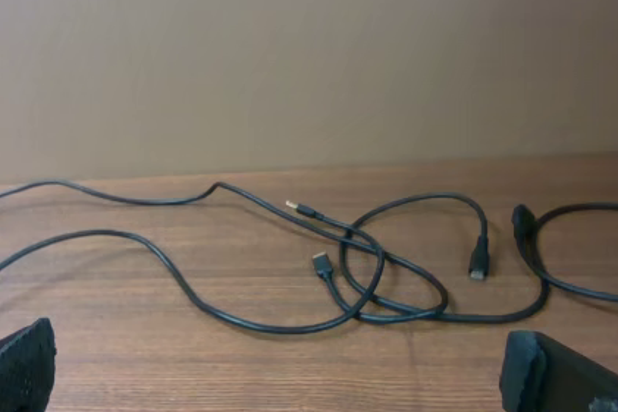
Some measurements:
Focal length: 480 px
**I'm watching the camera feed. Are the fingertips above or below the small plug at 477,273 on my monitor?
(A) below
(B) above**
(A)

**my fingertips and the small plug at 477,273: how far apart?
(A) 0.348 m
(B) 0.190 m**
(A)

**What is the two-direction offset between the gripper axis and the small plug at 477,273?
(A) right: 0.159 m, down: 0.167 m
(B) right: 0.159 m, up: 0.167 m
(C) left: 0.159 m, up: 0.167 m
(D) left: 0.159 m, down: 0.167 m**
(A)

